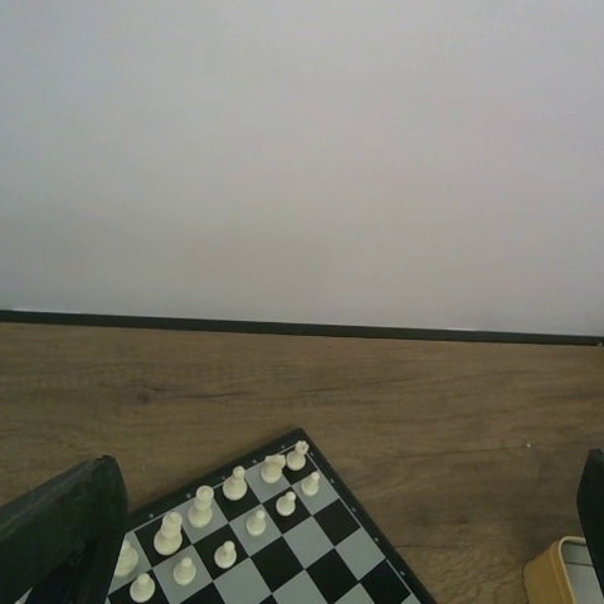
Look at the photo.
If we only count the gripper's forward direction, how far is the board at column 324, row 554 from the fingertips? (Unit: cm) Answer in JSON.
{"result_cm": 20.6}
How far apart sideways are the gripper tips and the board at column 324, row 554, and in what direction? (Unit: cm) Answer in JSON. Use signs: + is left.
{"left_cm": 2.2}
